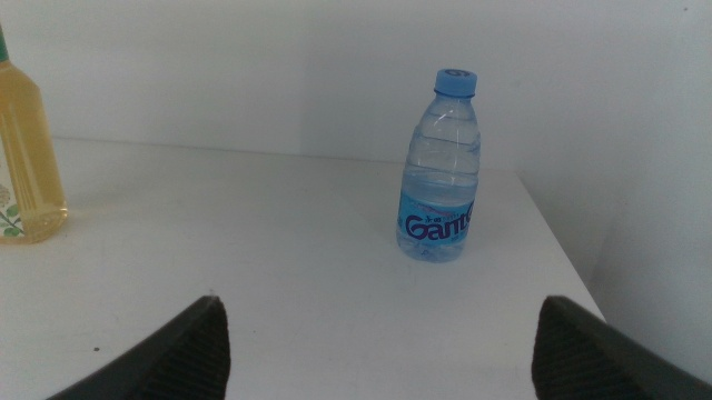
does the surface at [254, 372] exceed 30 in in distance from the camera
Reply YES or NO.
NO.
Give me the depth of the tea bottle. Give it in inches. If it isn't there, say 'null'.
Somewhere near 15.7 in.
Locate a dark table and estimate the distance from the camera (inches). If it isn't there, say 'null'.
null
